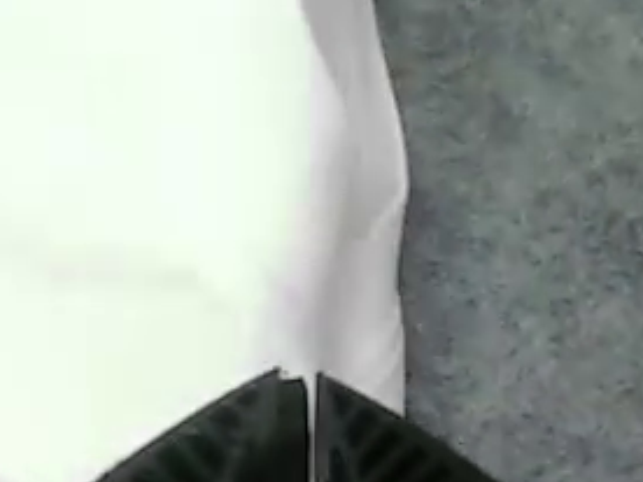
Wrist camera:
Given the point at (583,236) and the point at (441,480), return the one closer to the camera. The point at (441,480)
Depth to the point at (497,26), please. 18 centimetres
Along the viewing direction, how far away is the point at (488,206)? 19 centimetres
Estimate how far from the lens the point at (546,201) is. 19 centimetres
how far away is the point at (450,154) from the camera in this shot 18 centimetres
